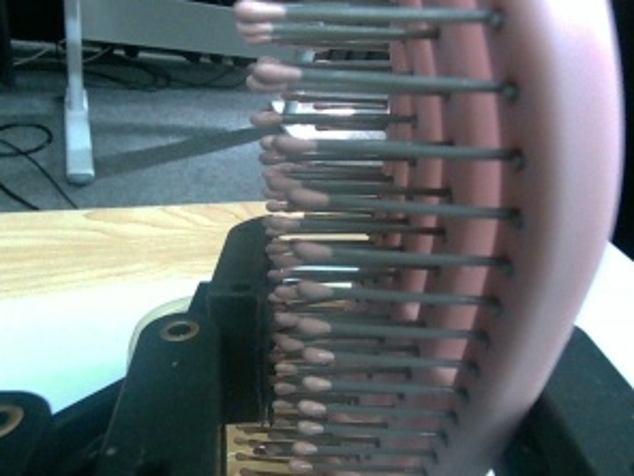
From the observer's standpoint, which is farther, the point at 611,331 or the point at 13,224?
the point at 611,331

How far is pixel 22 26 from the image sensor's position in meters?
1.484

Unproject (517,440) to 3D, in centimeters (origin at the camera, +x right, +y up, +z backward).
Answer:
(2.9, -3.0, -6.9)

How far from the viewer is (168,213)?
0.358 meters

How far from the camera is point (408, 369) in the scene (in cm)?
6.9

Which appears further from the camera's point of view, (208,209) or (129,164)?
(129,164)

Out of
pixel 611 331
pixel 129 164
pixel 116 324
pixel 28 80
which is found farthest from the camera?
pixel 28 80

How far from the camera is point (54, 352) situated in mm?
227

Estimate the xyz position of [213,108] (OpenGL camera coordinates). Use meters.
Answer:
(-0.386, 0.479, -1.707)

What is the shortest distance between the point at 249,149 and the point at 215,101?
315mm

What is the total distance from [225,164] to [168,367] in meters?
1.459

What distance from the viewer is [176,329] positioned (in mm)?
75

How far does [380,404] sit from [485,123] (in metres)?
0.044

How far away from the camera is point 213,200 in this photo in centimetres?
133.0

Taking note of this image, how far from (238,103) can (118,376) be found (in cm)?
168.2

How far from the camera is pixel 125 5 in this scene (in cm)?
130.9

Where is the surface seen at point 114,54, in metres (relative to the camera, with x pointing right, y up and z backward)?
(-0.790, 0.714, -1.775)

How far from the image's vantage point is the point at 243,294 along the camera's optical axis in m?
0.080

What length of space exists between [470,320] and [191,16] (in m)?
1.550

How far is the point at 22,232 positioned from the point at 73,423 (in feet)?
0.962

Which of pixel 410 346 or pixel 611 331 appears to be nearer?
pixel 410 346

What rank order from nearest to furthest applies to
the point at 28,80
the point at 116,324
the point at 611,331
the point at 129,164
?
1. the point at 116,324
2. the point at 611,331
3. the point at 129,164
4. the point at 28,80

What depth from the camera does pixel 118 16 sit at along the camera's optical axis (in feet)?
4.335
